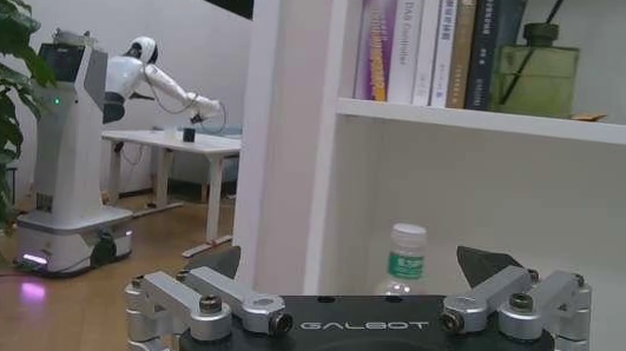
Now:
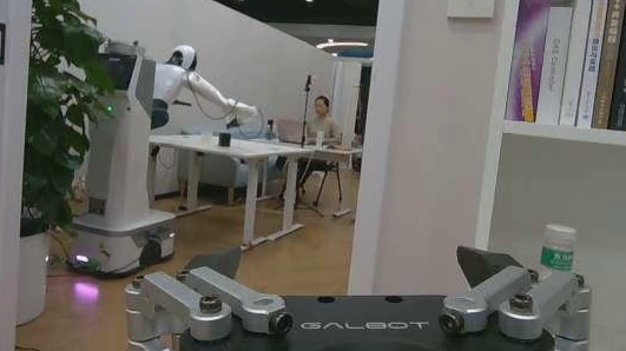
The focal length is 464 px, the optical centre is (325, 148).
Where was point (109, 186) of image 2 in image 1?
[56, 182]
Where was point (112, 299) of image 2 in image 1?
[57, 300]
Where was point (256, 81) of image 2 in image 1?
[235, 77]
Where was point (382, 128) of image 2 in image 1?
[260, 115]
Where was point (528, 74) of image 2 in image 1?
[379, 45]
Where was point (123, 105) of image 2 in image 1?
[70, 97]
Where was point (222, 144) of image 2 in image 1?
[186, 139]
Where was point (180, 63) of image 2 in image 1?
[139, 55]
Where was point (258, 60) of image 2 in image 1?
[238, 55]
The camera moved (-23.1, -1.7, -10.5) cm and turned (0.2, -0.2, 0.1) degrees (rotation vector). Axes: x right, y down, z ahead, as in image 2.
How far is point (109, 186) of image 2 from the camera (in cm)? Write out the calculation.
In image 1: (56, 182)
Lens distortion: small
With the camera's turn undone = (56, 182) rotated by (-0.2, 0.2, -0.1) degrees = (58, 184)
Disparity in x = 58 − 109 = -51 px
Pixels from centre = 58 − 325 = -267 px
Depth = (focal length × move right − pixels from centre × move ahead) / disparity = (464 × (-23.1) − (-267) × (-10.5)) / (-51) = (-10718.4 − 2803.5) / (-51) = -13521.9 / (-51) = 265.1 cm
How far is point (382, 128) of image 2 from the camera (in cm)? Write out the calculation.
In image 1: (260, 115)
Lens distortion: small
With the camera's turn undone = (260, 115) rotated by (-0.2, 0.2, -0.1) degrees = (262, 117)
Disparity in x = 262 − 382 = -120 px
Pixels from centre = 262 − 325 = -63 px
Depth = (focal length × move right − pixels from centre × move ahead) / disparity = (464 × (-23.1) − (-63) × (-10.5)) / (-120) = (-10718.4 − 661.5) / (-120) = -11379.9 / (-120) = 94.8 cm
